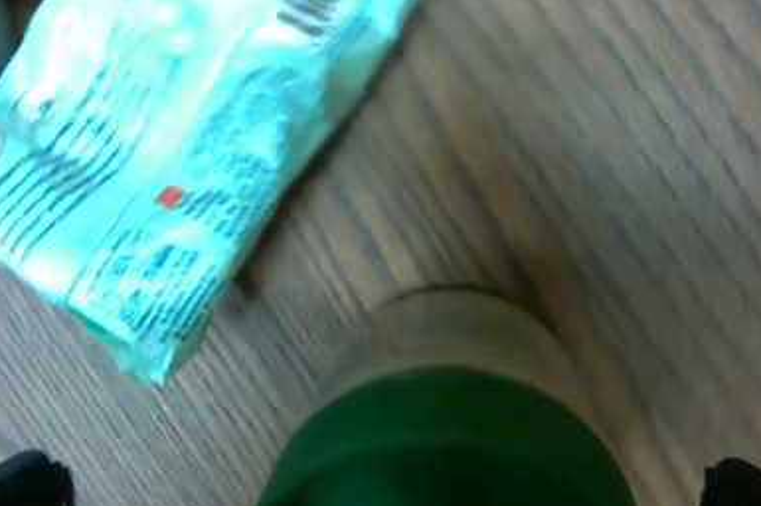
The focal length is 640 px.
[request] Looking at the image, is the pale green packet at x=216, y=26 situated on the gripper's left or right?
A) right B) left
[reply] B) left
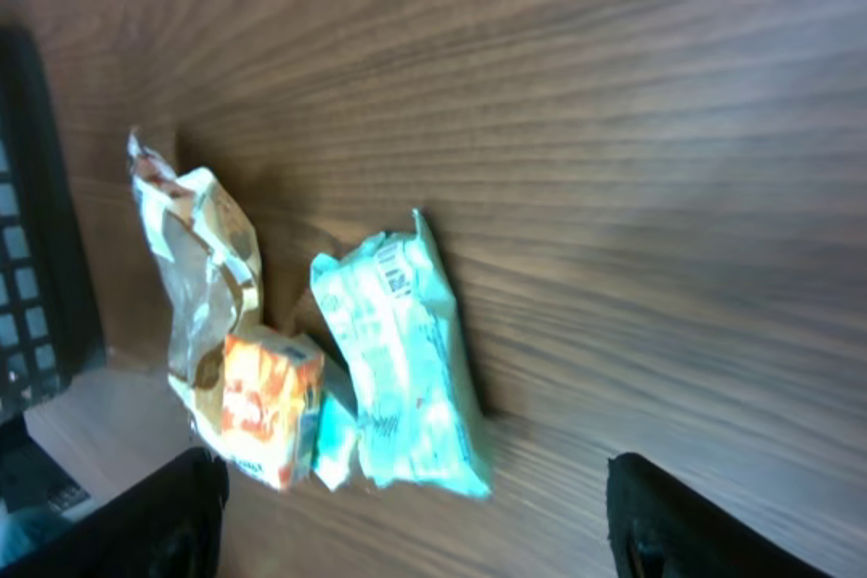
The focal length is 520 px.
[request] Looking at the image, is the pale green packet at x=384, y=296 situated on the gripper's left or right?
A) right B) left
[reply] B) left
